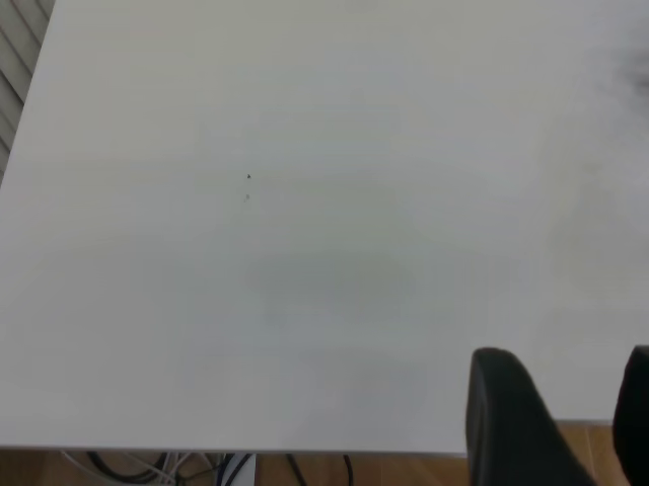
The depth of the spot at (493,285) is 20 in.
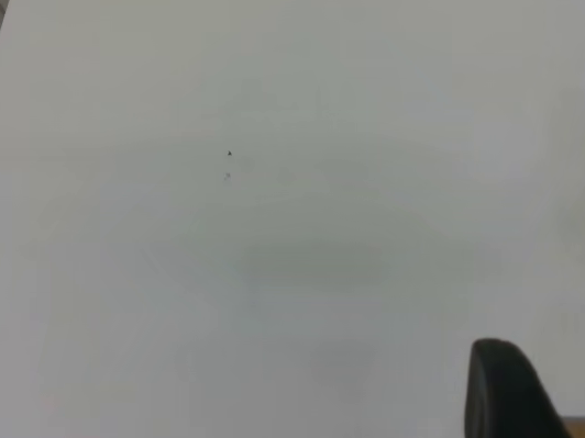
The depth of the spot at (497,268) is 20 in.
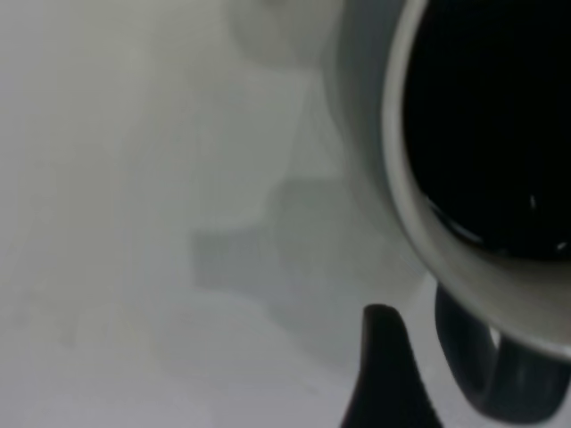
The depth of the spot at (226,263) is 8 in.
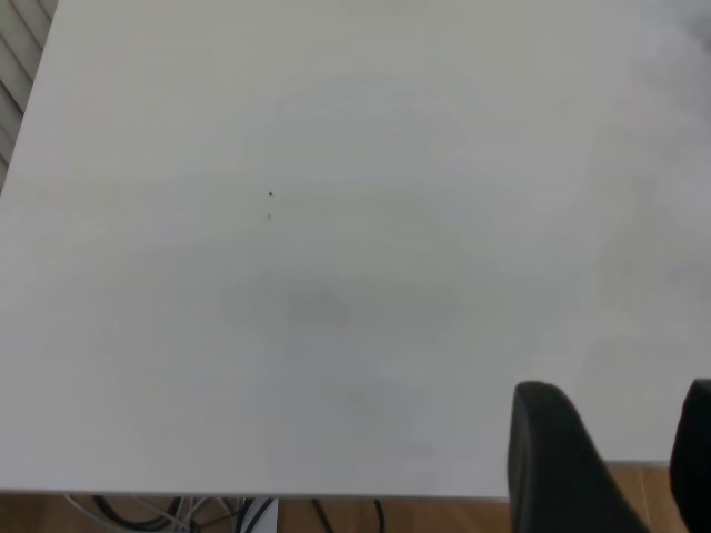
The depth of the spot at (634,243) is 21 in.
